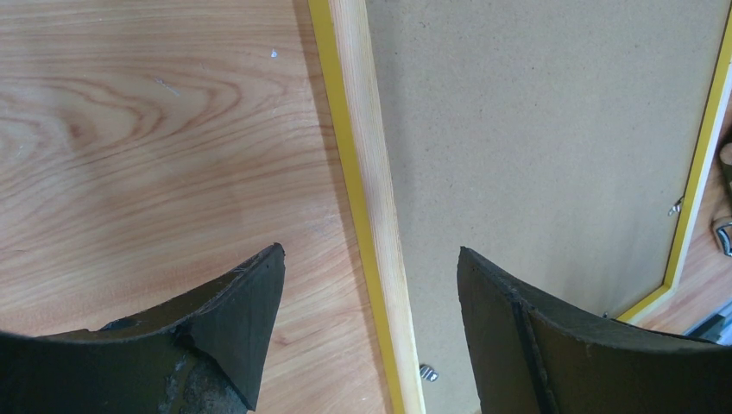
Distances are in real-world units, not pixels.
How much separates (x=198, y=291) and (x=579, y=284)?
1.005ft

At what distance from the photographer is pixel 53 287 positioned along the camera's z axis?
0.138 metres

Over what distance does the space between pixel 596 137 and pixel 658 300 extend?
238mm

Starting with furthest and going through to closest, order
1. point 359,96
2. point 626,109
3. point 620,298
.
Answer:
point 620,298 > point 626,109 > point 359,96

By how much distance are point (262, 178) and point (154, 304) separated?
7.1 centimetres

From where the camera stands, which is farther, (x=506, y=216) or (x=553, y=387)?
(x=506, y=216)

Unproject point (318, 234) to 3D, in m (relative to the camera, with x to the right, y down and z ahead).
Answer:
(-0.027, 0.012, 0.185)

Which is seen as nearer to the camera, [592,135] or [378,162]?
[378,162]

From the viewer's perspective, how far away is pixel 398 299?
8.04 inches

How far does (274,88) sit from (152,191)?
0.207ft

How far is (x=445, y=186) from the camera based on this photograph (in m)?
0.205

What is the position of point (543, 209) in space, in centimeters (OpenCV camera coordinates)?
(11.5, -0.1, 25.0)

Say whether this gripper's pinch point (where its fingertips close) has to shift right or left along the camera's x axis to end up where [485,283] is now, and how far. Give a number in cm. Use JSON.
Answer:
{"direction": "right", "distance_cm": 3.6}

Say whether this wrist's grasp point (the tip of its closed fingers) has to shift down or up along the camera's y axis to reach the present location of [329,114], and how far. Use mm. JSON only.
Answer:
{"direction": "up", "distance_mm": 61}

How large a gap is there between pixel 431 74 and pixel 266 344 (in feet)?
0.453

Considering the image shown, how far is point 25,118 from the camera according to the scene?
11.9cm

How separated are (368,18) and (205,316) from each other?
135 millimetres

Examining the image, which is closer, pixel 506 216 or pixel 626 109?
pixel 506 216

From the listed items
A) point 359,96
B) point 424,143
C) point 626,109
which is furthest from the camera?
point 626,109

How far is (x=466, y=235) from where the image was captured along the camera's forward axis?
8.82 inches

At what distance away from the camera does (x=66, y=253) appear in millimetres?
136

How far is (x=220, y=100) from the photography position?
144 mm

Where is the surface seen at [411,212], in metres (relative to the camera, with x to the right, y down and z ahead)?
(0.021, 0.001, 0.200)

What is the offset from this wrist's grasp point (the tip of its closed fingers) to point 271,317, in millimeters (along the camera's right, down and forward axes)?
(-34, 20, -19)

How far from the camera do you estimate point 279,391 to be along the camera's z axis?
0.206 meters

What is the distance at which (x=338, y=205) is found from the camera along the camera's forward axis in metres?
0.185

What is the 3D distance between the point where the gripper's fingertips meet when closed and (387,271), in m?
0.047
